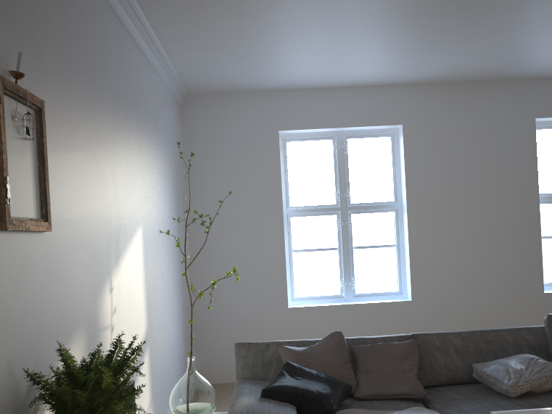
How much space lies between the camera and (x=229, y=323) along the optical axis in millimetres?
6159

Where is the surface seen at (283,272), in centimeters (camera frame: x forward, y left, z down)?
(619, -8, 64)

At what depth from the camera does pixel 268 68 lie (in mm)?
5438

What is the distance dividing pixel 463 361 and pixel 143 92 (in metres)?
2.72

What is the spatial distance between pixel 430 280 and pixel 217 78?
2.77m

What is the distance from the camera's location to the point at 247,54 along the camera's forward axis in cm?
499

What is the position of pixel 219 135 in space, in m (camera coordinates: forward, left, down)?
(6.24, 0.54, -0.68)

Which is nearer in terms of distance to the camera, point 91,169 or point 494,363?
point 91,169

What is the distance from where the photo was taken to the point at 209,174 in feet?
20.4

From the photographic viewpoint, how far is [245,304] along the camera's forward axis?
20.2 ft

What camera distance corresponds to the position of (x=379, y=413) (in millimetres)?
3275

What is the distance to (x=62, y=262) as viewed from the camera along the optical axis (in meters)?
2.47

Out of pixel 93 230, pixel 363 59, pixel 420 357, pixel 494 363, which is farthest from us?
pixel 363 59

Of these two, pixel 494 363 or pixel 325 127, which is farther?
pixel 325 127

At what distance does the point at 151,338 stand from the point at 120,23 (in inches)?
76.2

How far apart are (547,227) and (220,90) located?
3545 mm

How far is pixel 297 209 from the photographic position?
21.1 feet

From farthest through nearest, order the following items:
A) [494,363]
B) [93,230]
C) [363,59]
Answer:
[363,59], [494,363], [93,230]

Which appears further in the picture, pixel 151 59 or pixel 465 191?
pixel 465 191

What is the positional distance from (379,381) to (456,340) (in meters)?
0.60

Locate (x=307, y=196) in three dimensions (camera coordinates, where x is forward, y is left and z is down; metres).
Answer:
(6.47, -0.31, -0.11)

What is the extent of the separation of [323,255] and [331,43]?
2.36 m

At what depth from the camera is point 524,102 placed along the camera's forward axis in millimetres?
6281
